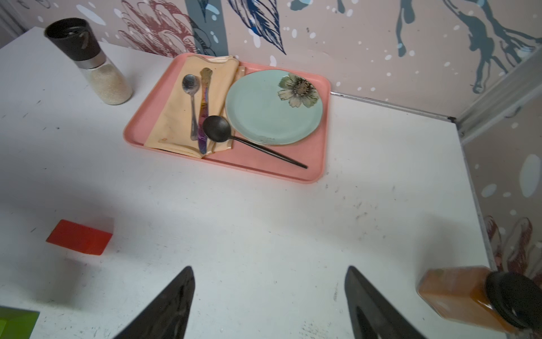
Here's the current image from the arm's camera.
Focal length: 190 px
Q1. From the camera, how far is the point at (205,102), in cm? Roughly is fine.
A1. 40

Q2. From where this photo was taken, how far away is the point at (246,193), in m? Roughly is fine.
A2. 0.32

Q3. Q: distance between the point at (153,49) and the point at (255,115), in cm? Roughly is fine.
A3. 37

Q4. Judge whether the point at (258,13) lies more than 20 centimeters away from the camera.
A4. yes

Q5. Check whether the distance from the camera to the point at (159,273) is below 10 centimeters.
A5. no

